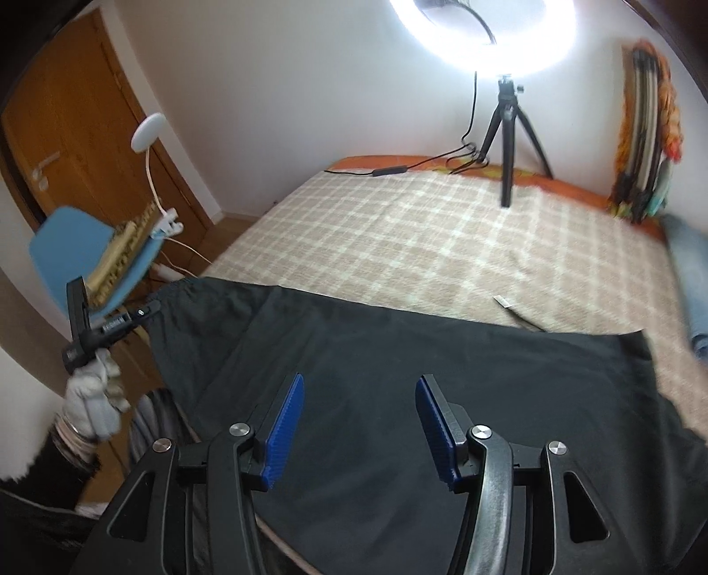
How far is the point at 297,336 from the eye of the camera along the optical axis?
0.269 m

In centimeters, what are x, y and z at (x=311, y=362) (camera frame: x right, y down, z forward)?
(-4.4, 5.2, 25.1)

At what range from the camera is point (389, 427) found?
0.200 m

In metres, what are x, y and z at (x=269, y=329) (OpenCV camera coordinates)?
(-0.097, 0.025, 0.285)

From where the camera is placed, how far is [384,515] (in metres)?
0.158

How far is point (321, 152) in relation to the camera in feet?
2.253

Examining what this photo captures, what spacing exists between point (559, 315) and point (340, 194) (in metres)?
0.412

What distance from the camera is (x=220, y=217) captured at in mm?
1464

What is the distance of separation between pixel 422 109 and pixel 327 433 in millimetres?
553

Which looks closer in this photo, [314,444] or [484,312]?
[314,444]

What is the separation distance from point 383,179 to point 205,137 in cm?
101.6

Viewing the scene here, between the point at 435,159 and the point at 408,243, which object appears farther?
the point at 435,159

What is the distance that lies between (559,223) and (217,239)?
153.1 centimetres

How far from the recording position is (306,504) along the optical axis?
0.175 m

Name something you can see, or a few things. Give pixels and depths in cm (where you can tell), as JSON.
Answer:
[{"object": "tripod", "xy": [509, 146], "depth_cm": 29.8}, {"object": "wooden door", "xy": [67, 155]}, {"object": "beige checked cover", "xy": [421, 239], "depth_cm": 33.5}, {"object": "blue chair", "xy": [89, 266]}]

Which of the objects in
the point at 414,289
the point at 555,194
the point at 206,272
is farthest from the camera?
the point at 206,272

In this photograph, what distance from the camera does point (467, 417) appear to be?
0.083 m

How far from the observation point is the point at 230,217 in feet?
4.760
